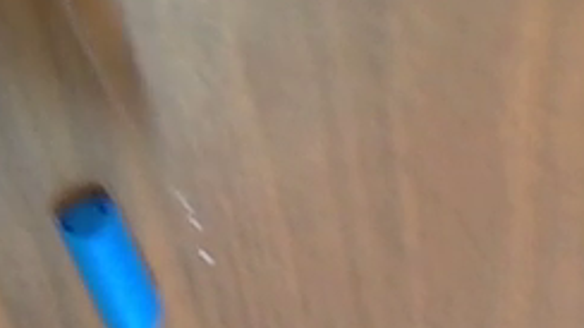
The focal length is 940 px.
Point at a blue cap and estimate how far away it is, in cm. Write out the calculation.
Location: (108, 264)
Edges: (81, 281), (141, 251)
Apparent size = √((141 - 81)² + (281 - 251)²) = 67 px
Real size ≈ 1.4 cm
Distance from the camera = focal length × real size / apparent size = 940 × 1.4 / 67 = 19.6 cm
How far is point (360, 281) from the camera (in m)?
0.22
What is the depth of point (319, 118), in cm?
19.0
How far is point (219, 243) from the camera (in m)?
0.20
